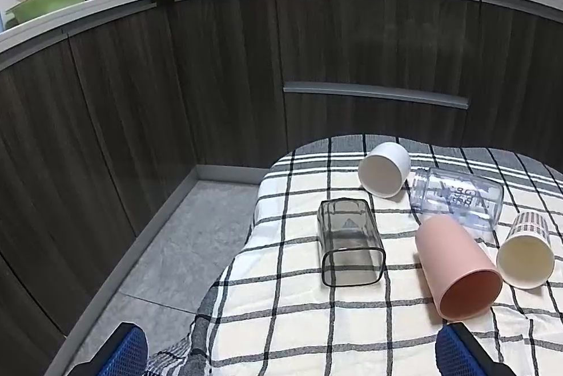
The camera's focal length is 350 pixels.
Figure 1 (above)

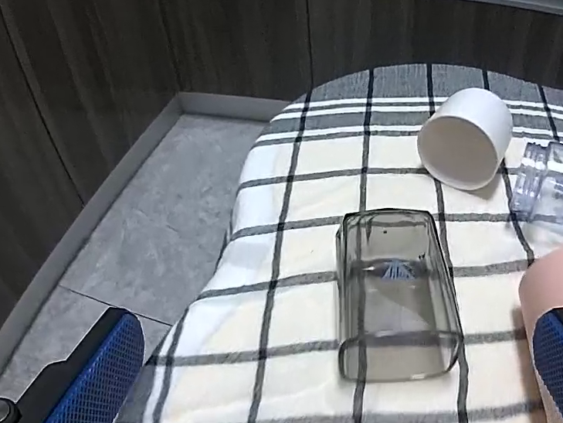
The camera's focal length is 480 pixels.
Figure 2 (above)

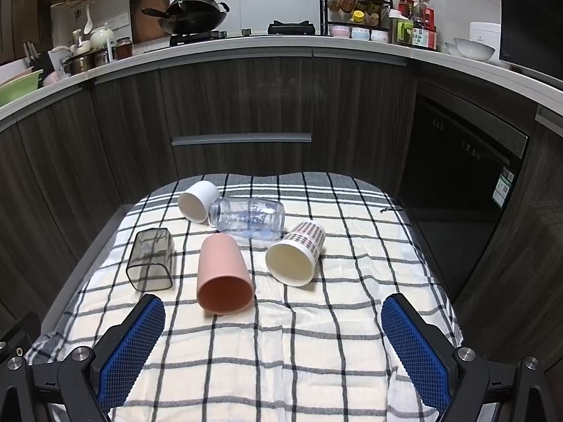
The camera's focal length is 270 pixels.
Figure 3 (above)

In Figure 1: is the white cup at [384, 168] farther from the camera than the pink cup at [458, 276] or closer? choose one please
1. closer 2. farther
2.

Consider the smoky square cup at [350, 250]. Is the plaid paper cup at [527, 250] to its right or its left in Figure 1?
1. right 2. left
1.

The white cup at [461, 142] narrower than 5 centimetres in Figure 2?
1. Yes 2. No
2.

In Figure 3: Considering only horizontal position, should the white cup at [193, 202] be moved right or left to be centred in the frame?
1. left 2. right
2.

